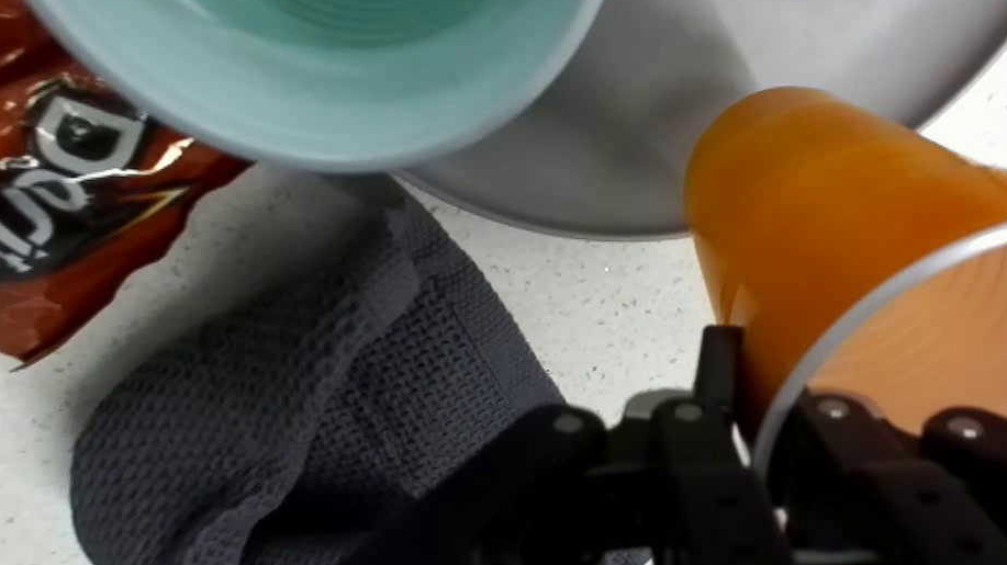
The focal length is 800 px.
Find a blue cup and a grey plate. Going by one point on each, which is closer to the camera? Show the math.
Blue cup: pixel (337, 35), depth ≈ 16.9 cm
Grey plate: pixel (854, 0), depth ≈ 25.6 cm
Depths: 16.9 < 25.6
Closer: blue cup
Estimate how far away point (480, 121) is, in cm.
13.6
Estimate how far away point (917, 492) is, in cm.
9.7
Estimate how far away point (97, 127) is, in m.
0.188
